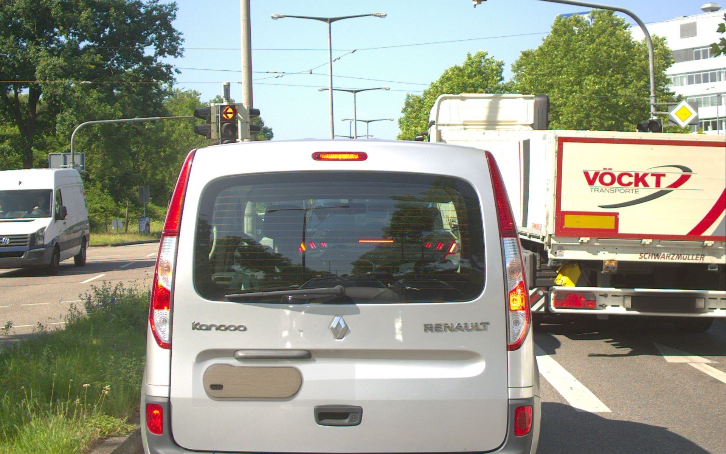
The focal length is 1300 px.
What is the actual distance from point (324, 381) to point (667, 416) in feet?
15.8

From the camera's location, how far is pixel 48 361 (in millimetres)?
10183

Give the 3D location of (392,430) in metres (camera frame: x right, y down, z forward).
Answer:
(0.13, 0.85, 5.31)

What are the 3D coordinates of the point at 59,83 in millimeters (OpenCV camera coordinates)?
(-15790, -7233, 68054)

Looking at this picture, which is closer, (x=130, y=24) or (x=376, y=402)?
(x=376, y=402)

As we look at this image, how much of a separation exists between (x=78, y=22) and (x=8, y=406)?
63.8 metres

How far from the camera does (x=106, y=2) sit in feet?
238

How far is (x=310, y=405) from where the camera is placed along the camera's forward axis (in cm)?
553

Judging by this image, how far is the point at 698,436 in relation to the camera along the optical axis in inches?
342

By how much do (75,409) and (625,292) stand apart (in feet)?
29.0

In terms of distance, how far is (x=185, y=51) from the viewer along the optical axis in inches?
2949

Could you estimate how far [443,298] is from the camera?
5.43m

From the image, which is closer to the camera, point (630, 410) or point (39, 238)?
point (630, 410)

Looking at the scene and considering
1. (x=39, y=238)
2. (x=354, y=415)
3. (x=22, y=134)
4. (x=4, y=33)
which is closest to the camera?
(x=354, y=415)

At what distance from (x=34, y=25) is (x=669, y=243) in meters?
65.4

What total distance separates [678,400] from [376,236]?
572 cm

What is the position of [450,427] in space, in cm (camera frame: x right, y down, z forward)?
(37, 84, 531)

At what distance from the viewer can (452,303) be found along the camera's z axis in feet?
17.5

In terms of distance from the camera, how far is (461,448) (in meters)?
5.35

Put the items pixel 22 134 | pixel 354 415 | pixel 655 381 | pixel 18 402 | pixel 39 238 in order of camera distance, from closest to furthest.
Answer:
pixel 354 415, pixel 18 402, pixel 655 381, pixel 39 238, pixel 22 134

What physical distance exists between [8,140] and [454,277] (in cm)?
6996

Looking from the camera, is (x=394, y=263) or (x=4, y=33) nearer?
(x=394, y=263)

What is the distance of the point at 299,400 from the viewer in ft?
18.0
